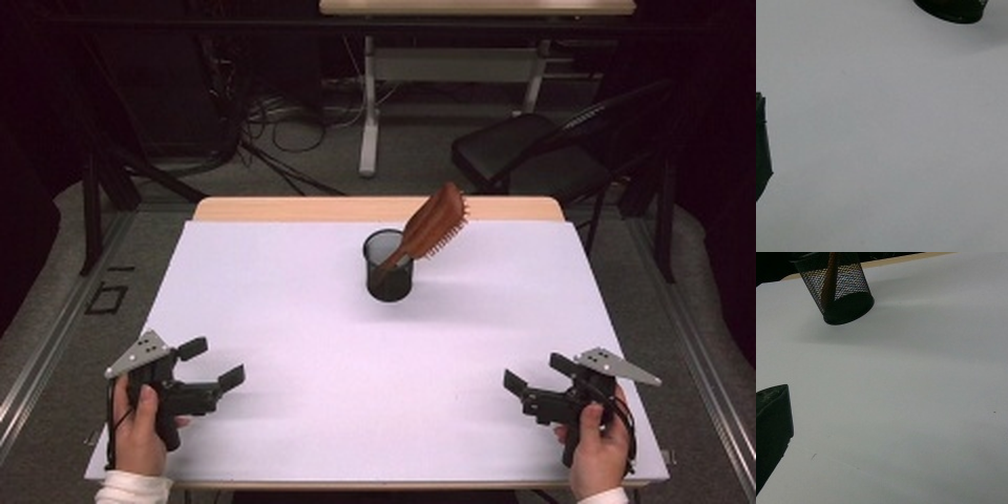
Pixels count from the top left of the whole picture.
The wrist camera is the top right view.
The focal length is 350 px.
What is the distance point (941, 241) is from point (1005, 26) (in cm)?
28.0

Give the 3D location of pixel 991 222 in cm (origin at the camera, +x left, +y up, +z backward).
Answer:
(-6.1, -5.4, -19.2)

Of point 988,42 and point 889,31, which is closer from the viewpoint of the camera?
point 889,31

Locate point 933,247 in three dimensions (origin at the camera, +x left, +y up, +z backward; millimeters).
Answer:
(-26, -61, -175)

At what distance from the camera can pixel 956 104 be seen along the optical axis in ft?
0.846

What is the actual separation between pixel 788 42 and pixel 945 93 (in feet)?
0.409

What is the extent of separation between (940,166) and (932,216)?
0.035m

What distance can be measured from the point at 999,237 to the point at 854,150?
94mm

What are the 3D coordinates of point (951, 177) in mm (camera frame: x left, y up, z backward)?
(-42, -31, -208)

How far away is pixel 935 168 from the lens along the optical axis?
0.210m

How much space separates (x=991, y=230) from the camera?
0.616 feet

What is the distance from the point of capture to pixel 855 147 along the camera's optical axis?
20.9 centimetres

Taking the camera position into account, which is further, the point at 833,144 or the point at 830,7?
the point at 830,7

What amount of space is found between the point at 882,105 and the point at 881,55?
0.060m

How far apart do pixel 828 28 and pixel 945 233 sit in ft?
0.633

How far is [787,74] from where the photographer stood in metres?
0.240

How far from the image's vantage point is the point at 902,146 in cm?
21.7

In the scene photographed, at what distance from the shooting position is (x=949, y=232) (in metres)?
0.183

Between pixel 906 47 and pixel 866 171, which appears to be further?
pixel 906 47

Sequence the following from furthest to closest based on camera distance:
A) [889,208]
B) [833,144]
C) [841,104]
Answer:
[841,104]
[833,144]
[889,208]

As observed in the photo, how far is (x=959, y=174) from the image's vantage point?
0.692 ft

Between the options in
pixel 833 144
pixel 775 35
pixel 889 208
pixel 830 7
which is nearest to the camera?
pixel 889 208

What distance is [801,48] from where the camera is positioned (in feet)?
0.865
